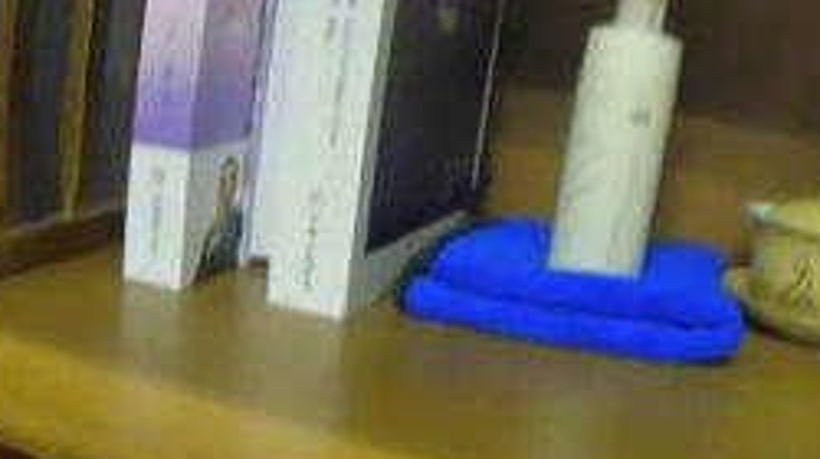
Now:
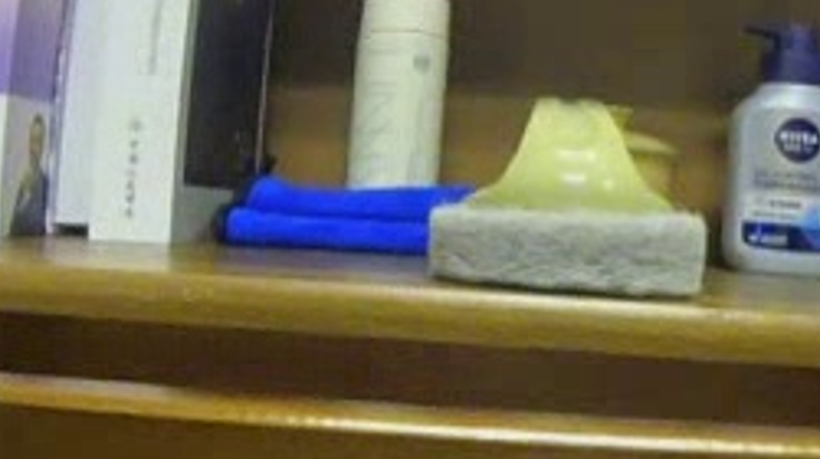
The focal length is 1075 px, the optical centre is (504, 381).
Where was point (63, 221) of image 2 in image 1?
[255, 255]
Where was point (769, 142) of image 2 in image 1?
out of view
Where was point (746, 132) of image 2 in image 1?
out of view
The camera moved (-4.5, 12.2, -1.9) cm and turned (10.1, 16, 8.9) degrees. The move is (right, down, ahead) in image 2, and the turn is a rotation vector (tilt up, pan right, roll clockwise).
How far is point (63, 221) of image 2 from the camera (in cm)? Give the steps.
Match in image 1: (255, 255)
Lens distortion: too large to triangulate
Estimated depth ≈ 43.1 cm
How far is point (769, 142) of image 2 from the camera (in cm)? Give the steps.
Match in image 1: out of view, so can't triangulate
Estimated depth ≈ 48.6 cm
